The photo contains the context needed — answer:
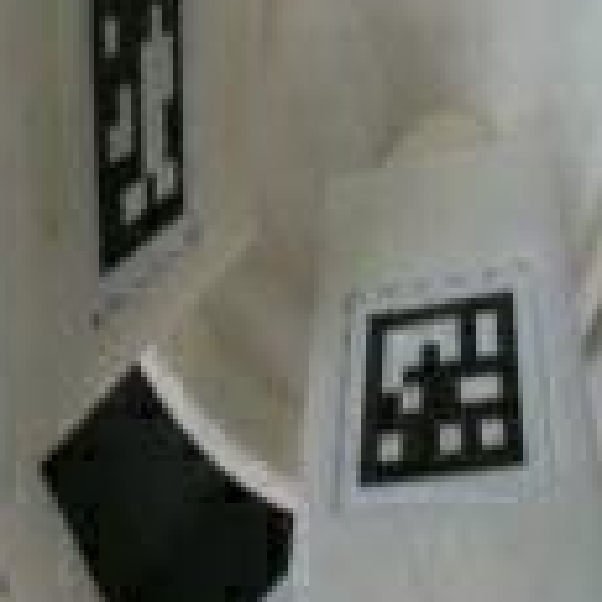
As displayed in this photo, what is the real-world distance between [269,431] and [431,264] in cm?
4.9

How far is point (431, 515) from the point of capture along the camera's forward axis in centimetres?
9.4

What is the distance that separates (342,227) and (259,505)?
6.7 centimetres

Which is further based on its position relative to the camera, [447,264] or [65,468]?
[65,468]

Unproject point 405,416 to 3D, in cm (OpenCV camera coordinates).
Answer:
(1.3, 0.8, 10.4)

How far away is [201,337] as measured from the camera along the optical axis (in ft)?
0.52

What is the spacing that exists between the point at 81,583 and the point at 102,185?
0.10 meters

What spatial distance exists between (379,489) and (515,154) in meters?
0.05

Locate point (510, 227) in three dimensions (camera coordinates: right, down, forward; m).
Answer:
(0.031, -0.006, 0.119)

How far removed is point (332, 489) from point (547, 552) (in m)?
0.03

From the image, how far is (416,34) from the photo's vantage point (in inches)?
6.13

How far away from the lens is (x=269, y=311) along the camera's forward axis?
16.8 centimetres

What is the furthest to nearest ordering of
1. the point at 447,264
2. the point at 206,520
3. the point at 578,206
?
the point at 206,520 → the point at 578,206 → the point at 447,264

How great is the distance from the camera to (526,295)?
0.11 meters

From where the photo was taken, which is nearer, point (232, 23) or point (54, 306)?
point (54, 306)

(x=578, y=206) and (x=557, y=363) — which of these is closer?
(x=557, y=363)

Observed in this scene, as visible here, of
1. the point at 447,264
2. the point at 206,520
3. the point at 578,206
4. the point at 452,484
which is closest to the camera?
the point at 452,484

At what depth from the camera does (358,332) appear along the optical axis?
0.12 m

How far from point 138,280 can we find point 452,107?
70mm

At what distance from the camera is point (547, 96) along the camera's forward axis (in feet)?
0.51

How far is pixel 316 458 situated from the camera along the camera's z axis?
103 mm

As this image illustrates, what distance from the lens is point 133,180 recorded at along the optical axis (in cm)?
11.1

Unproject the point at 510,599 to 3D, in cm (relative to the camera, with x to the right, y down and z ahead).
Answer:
(2.2, 1.8, 8.5)
